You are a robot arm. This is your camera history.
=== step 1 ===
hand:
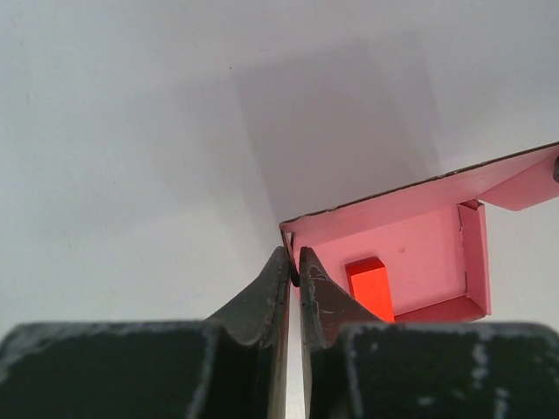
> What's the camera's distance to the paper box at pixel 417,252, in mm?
252 millimeters.
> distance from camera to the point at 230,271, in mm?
I'd estimate 272 millimeters.
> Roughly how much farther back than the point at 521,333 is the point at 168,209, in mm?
Depth difference is 242 millimeters.
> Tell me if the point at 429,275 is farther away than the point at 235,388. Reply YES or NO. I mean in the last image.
YES
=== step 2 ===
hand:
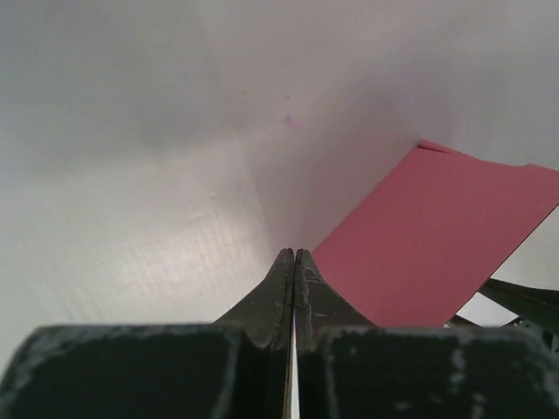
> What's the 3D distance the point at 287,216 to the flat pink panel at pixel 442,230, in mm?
Roughly 85 millimeters.
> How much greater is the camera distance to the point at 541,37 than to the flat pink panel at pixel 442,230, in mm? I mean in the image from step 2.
About 64 millimeters.
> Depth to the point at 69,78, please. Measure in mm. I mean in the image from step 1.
Close to 279 millimeters.
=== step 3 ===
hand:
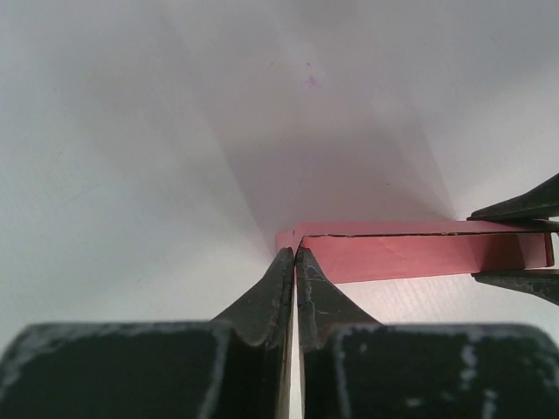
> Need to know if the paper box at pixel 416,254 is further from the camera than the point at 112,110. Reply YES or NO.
NO
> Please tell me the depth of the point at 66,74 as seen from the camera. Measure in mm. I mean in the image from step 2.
Looks like 157 millimeters.
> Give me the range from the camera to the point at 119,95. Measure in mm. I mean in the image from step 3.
About 234 millimeters from the camera.
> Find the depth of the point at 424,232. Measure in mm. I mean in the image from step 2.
It's 181 millimeters away.
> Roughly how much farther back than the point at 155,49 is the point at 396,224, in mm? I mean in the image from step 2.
32 millimeters more distance.
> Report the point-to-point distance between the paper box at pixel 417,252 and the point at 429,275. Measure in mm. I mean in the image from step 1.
Looks like 19 millimeters.
